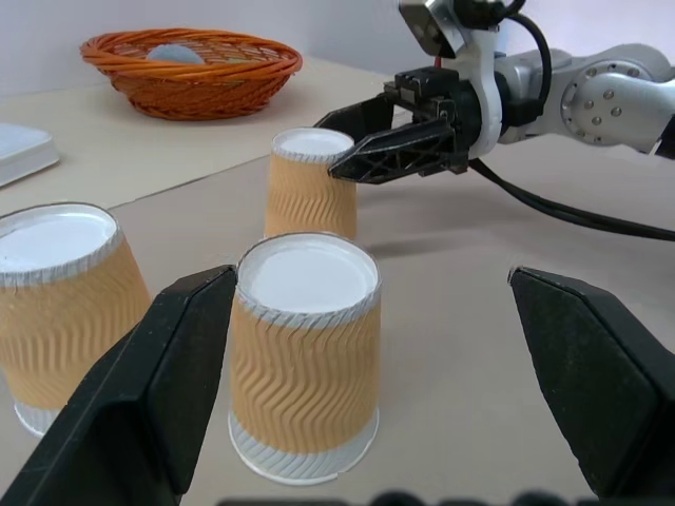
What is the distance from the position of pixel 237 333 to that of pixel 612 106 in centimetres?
27.0

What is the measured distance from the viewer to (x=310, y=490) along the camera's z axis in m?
0.172

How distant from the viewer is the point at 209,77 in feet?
1.546

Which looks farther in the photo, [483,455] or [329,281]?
[483,455]

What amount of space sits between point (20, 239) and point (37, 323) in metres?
0.035

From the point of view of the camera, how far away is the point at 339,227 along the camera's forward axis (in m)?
0.277

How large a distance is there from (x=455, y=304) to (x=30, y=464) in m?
0.251

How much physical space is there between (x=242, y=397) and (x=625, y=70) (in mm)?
291

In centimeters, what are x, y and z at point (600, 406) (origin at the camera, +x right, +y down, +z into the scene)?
(4.4, 2.6, 6.9)

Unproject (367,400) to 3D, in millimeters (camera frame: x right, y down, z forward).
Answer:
(13, 62, 175)

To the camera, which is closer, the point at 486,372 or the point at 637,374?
the point at 637,374

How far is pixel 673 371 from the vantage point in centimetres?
6.0

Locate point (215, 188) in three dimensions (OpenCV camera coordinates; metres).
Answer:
(-0.112, -0.061, 0.383)

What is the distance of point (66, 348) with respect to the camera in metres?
0.164

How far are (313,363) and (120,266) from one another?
0.303 feet

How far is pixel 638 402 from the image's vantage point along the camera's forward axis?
6.1 centimetres

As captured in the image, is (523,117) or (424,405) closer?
(424,405)

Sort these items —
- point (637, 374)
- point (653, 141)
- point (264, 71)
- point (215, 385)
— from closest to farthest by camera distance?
1. point (637, 374)
2. point (215, 385)
3. point (653, 141)
4. point (264, 71)

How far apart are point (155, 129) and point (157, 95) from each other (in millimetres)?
40

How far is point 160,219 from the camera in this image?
1.095ft

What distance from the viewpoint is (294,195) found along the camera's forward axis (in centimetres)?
26.2

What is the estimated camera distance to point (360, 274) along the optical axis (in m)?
0.156

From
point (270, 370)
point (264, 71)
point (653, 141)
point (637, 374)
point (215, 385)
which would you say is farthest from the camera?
point (264, 71)
